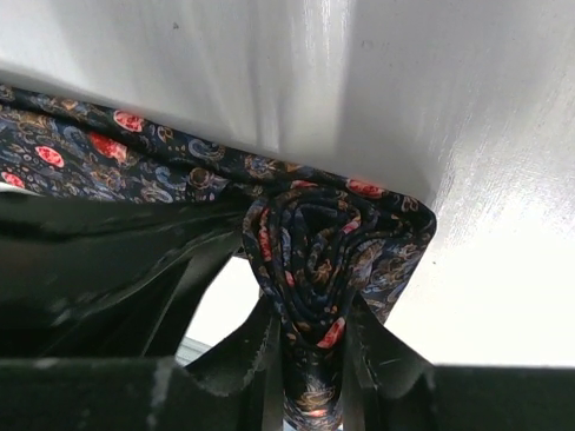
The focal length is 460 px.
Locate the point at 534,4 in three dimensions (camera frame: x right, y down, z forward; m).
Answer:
(0.060, -0.052, 0.108)

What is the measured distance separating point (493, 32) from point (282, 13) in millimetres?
60

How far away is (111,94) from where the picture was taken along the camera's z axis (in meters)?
0.192

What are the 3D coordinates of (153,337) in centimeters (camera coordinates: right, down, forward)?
(-4.1, 3.8, 14.1)

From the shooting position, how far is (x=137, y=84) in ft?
0.596

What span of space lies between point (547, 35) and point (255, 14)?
0.082 meters

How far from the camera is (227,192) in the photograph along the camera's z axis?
18.0 centimetres

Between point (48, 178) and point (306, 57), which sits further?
point (48, 178)

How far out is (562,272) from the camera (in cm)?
16.5

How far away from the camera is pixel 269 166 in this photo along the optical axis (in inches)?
6.91

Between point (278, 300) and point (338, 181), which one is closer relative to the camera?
point (278, 300)

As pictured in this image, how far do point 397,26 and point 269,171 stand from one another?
0.237 feet

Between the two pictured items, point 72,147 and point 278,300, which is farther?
point 72,147

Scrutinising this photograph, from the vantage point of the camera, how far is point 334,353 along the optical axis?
4.75 inches

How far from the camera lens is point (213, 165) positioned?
7.18 inches

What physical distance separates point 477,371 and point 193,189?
0.537 ft

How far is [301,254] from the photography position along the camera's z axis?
5.63 inches

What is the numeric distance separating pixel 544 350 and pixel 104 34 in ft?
0.754

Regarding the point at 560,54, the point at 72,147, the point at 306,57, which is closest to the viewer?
the point at 560,54

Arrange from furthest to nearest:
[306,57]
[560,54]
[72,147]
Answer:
1. [72,147]
2. [306,57]
3. [560,54]

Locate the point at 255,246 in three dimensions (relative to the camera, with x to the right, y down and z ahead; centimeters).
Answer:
(-1.0, 1.1, 14.6)

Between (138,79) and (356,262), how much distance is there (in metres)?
0.109

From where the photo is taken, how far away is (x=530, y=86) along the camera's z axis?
0.122 meters
